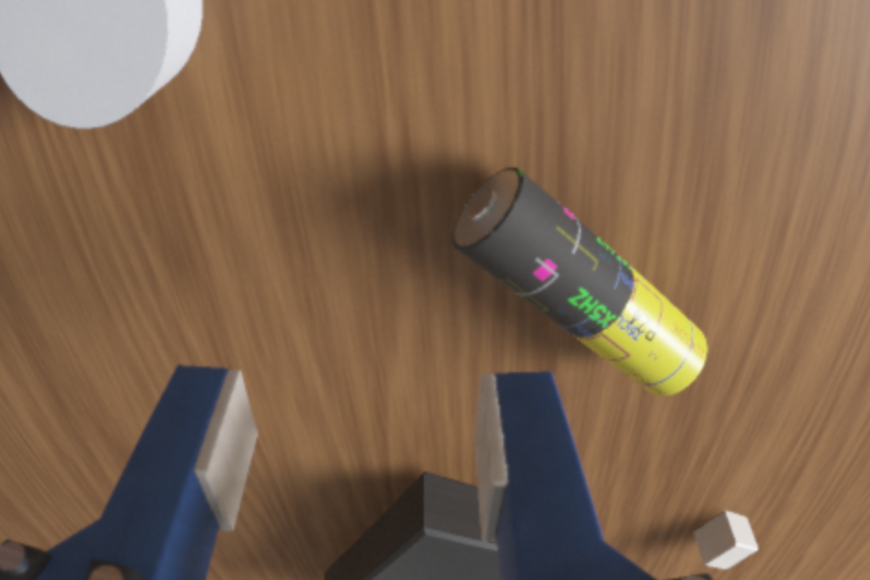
> What lateral offset do the fingertips have to make up to be aligned with pixel x=435, y=556? Give it in inches.
right: 0.7
> Does the cap sit on the left-hand side of the gripper in this picture? (yes/no)
Yes
> Which way should I jog the tool to line it up with the block at x=725, y=540, left or right?
right
> What planar move lines the claw up with the block at x=415, y=562, no forward motion? Give it in inches.
right: 0.4, then down: 4.2
> how much further forward from the jaw tips to pixel x=863, y=267
Give it in inches. Number only.
1.9
> Gripper needs to face the battery at x=577, y=282. What's the shift across and up/down? Give it in inches.
right: 1.7, then up: 0.3
> Relative to my gripper, is pixel x=863, y=267 on the left or the right?
right
